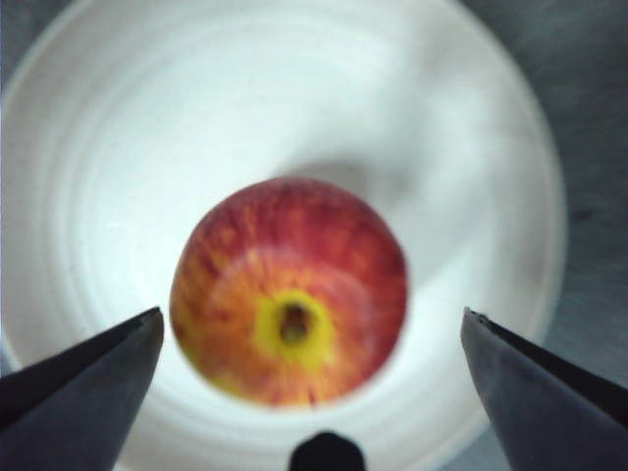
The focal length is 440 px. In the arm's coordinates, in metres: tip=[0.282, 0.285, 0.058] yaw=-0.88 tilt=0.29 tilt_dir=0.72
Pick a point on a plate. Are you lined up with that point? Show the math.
Plate: at (294, 88)
Where the gripper would land: (321, 319)
Gap right in the picture ≈ -0.011 m
Gap up in the picture ≈ 0.078 m
Picture right, in the arm's axes = (cos(yaw), sin(yaw)) = (cos(-0.88), sin(-0.88)) = (0.637, -0.771)
Picture up, in the arm's axes = (-sin(yaw), cos(yaw)) = (0.771, 0.637)
Move = gap right × picture right + gap up × picture up = -0.011 × (0.637, -0.771) + 0.078 × (0.771, 0.637) = (0.053, 0.058) m
Goal = tip + move = (0.282, 0.285) + (0.053, 0.058) = (0.335, 0.343) m
Length of the move = √(0.053² + 0.058²) = 0.079 m
Lined up (within 0.02 m)? 0.079 ≥ 0.02, so no
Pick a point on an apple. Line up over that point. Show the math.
Apple: at (290, 290)
Where the gripper would land: (321, 319)
Gap right in the picture ≈ -0.008 m
Gap up in the picture ≈ 0.013 m
Picture right, in the arm's axes = (cos(yaw), sin(yaw)) = (cos(-0.88), sin(-0.88)) = (0.637, -0.771)
Picture up, in the arm's axes = (-sin(yaw), cos(yaw)) = (0.771, 0.637)
Move = gap right × picture right + gap up × picture up = -0.008 × (0.637, -0.771) + 0.013 × (0.771, 0.637) = (0.005, 0.014) m
Goal = tip + move = (0.282, 0.285) + (0.005, 0.014) = (0.287, 0.299) m
Length of the move = √(0.005² + 0.014²) = 0.015 m
Lined up before the move (within 0.02 m)? 0.015 < 0.02, so yes
